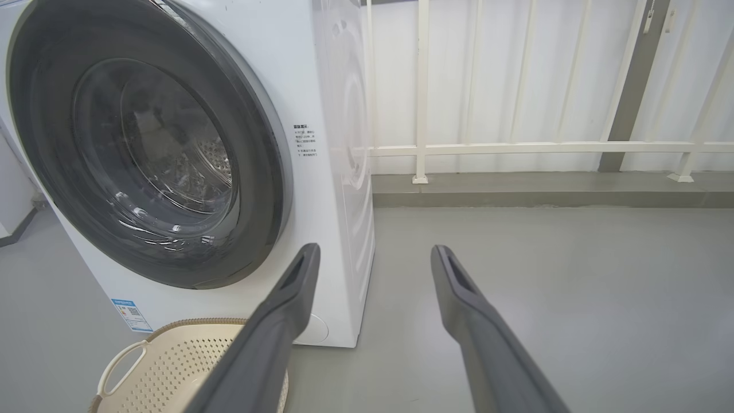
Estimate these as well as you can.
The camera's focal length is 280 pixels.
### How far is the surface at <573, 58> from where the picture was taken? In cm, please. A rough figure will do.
Approximately 96 cm.

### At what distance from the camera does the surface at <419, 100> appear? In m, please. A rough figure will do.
Somewhere near 1.06 m.

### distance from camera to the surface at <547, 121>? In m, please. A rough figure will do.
Depth: 1.06 m.

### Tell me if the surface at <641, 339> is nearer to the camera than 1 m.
Yes

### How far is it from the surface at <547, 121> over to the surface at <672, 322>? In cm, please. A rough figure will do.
About 76 cm apart.

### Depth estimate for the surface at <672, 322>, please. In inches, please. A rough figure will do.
Approximately 22 in.

